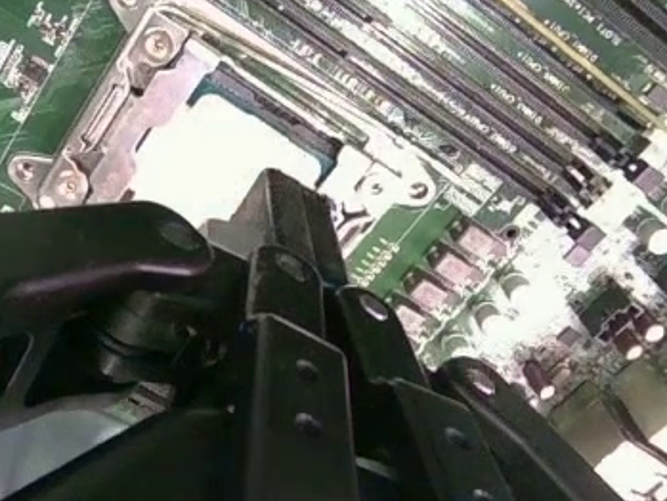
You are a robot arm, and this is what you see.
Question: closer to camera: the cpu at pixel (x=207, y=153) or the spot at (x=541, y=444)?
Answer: The spot at (x=541, y=444).

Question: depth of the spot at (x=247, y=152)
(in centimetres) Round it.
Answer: ~20 centimetres.

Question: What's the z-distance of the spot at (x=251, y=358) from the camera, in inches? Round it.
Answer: ~4 inches.

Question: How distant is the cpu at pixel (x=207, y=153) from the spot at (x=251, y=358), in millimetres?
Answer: ~117 millimetres.

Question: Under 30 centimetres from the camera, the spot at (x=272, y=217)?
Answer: Yes.

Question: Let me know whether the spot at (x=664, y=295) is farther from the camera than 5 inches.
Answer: Yes.

